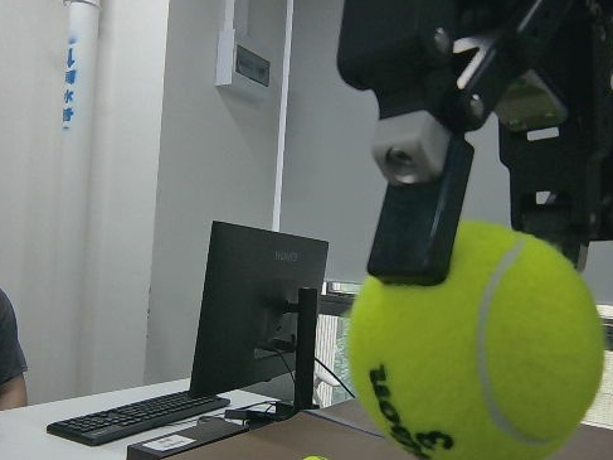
Across, is the ball located at [477, 367] bigger than 10 centimetres? True or false? False.
